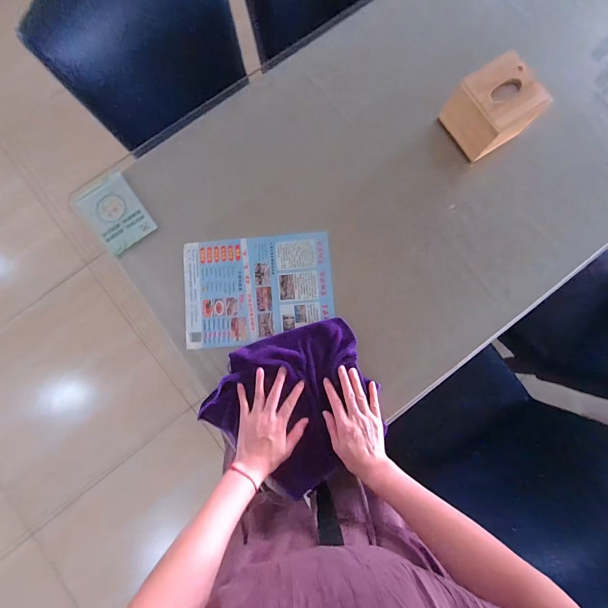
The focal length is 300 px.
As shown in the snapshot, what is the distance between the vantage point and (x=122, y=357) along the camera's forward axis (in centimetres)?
148.9

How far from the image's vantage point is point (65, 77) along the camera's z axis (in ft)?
2.263

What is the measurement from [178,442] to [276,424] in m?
1.013

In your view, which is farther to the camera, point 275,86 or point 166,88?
point 166,88

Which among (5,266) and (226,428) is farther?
(5,266)

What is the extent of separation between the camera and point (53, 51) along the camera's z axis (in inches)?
25.73

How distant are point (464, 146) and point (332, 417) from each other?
1.887 feet

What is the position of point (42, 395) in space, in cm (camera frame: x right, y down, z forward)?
(-128.5, 45.0, 149.1)

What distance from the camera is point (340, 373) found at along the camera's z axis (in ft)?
1.768

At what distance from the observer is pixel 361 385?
53.1 centimetres

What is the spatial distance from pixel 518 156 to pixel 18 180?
1.983 metres

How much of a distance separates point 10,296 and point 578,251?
2304 millimetres

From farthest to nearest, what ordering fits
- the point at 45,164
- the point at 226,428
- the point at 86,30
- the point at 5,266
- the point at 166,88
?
the point at 5,266, the point at 45,164, the point at 166,88, the point at 86,30, the point at 226,428

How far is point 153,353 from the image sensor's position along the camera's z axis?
135.3 centimetres

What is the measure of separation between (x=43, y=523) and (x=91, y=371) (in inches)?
26.15

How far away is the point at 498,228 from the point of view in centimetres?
60.4

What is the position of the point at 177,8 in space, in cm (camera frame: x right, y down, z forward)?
(-30.4, -71.1, 72.9)

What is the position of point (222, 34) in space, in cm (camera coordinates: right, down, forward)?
(-21.5, -71.5, 80.2)

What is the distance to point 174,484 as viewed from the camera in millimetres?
1295

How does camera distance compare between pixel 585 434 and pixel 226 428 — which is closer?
pixel 226 428

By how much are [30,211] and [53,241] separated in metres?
0.161

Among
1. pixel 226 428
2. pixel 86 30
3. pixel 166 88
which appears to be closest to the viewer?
pixel 226 428

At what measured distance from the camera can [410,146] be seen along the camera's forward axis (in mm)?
720
